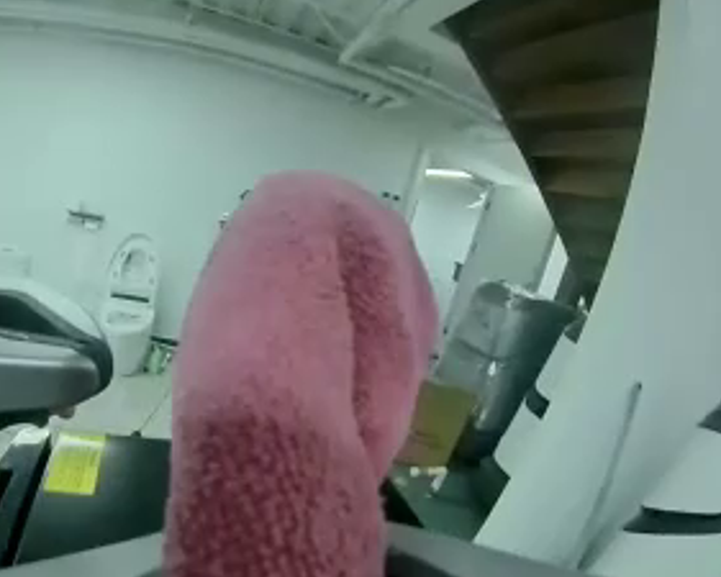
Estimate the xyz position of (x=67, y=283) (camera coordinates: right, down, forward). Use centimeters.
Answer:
(-252.5, -9.3, 280.2)

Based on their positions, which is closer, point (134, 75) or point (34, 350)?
point (34, 350)

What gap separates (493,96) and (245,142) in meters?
2.006

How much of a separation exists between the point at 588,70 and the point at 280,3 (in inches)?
83.75

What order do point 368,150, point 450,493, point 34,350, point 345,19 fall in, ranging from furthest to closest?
point 368,150, point 345,19, point 450,493, point 34,350

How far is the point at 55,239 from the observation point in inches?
105.65

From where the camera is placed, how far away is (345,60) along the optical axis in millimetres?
2668

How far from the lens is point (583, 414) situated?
1.019 metres

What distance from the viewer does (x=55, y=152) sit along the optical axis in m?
2.547

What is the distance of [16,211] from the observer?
8.181ft

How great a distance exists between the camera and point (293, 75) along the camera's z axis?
3124mm

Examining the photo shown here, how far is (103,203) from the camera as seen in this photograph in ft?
9.213

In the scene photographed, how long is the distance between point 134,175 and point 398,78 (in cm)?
227.3

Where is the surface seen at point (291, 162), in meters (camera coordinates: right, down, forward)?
(-0.596, -1.136, 3.388)

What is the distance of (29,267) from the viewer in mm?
2456

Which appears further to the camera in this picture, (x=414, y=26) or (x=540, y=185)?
(x=540, y=185)

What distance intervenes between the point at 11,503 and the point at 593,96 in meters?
2.575

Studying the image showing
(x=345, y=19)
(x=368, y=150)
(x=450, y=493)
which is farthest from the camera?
(x=368, y=150)

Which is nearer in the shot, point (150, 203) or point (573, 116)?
point (573, 116)

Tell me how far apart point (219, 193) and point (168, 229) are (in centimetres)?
54.7

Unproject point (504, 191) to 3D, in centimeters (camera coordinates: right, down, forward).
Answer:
(153.6, -103.8, 410.5)

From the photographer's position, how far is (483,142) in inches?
160.72

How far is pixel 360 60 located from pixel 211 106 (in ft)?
4.229
